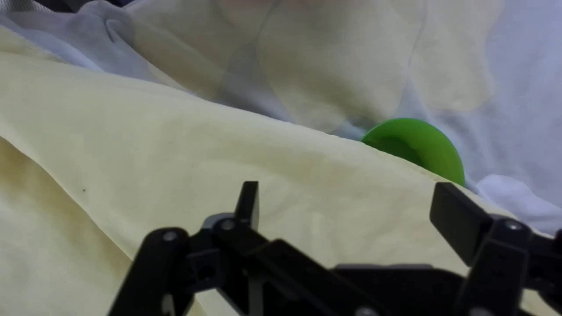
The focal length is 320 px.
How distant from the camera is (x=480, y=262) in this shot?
8.9cm

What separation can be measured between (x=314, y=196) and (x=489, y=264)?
170 millimetres

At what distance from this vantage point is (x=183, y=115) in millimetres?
220

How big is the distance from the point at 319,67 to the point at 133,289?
10.74 inches

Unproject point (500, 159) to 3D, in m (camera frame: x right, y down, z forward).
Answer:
(0.237, 0.000, 0.351)

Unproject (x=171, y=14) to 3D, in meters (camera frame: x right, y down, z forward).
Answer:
(-0.100, -0.130, 0.288)

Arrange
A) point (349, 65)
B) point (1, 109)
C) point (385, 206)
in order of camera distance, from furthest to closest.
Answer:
point (349, 65), point (385, 206), point (1, 109)

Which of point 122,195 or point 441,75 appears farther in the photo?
point 441,75

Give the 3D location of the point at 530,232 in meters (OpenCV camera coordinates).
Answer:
(0.086, 0.025, 0.112)

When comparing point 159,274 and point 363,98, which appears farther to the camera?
point 363,98

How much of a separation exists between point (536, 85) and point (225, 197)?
369 millimetres

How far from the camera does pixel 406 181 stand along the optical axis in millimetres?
268

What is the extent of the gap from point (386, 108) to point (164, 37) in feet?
0.728

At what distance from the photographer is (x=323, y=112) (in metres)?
0.319

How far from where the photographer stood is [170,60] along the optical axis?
0.923 feet

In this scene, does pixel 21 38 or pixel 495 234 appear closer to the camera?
pixel 495 234

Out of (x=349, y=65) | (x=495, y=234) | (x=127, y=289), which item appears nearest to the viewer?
(x=127, y=289)

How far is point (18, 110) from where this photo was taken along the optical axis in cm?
20.5

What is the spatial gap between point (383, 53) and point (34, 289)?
1.201ft

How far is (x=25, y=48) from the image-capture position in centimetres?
22.6

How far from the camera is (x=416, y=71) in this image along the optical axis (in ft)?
1.114

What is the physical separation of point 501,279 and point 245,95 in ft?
0.810

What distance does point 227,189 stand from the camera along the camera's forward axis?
23.0 cm
